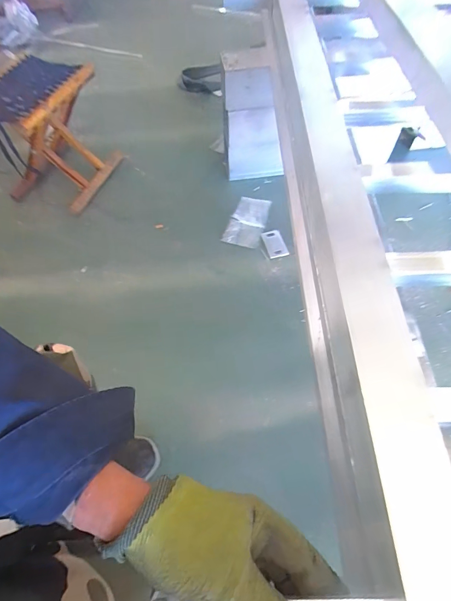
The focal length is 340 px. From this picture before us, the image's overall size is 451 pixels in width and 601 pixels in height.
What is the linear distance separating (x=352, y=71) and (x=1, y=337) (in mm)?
578

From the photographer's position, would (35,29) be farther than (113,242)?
Yes

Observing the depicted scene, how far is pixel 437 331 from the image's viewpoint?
0.81m

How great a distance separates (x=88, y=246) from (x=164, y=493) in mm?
864

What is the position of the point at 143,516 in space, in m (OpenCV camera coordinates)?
(-0.053, 0.138, 0.215)

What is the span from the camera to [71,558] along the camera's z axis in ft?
1.23

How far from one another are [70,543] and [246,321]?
564 millimetres

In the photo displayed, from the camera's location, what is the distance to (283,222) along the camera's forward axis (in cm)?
93.2

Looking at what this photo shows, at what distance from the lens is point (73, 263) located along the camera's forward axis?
0.93 meters

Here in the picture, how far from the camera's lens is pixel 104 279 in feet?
2.94

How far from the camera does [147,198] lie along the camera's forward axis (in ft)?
3.39

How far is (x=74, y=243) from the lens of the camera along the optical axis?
980 millimetres

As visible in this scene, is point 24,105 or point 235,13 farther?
point 235,13

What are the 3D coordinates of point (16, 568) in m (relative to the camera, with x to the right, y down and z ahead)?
(-0.216, 0.278, 0.347)

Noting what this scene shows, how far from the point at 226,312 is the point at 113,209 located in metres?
0.47

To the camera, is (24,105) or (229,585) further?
(24,105)

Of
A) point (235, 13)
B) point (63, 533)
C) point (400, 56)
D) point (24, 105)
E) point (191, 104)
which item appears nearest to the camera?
point (63, 533)

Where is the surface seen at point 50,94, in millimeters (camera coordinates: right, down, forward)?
(-431, -506, 824)

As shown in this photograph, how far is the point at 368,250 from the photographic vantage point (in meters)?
0.32

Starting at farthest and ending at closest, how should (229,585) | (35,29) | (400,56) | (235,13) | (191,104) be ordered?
(35,29) > (191,104) > (235,13) > (400,56) > (229,585)

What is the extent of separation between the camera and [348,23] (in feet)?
1.79

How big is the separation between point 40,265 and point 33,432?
803 millimetres

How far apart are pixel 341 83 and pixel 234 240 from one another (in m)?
0.48
